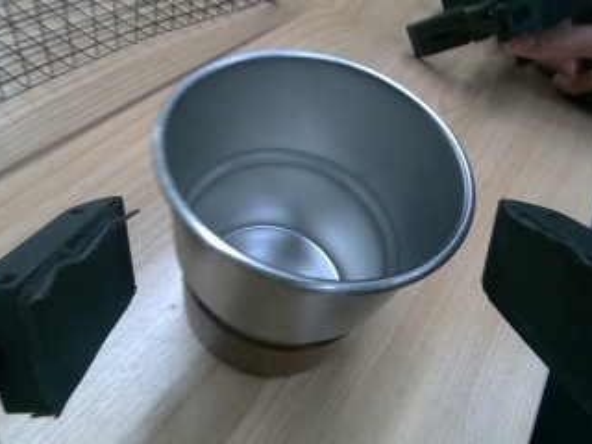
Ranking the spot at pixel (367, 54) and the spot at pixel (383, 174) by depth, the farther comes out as the spot at pixel (367, 54).
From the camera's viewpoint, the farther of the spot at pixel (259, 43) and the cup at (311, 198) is the spot at pixel (259, 43).
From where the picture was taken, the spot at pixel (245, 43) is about 26.1 centimetres away.
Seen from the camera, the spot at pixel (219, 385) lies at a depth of 14.1 centimetres.
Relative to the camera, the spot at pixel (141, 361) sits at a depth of 14.0 centimetres.
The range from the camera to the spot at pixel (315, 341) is 11.2 centimetres.
